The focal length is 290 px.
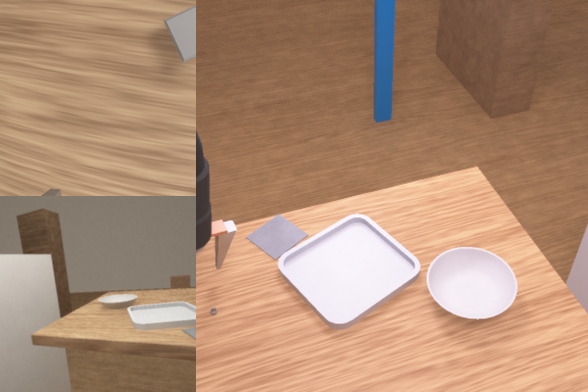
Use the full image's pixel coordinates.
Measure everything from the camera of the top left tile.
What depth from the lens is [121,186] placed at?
0.174m

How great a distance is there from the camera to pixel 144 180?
0.169 m

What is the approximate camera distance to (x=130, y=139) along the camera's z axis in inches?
6.62

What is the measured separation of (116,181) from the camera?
0.174 m

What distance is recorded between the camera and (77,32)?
171 millimetres

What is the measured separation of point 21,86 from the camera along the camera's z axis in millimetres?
187
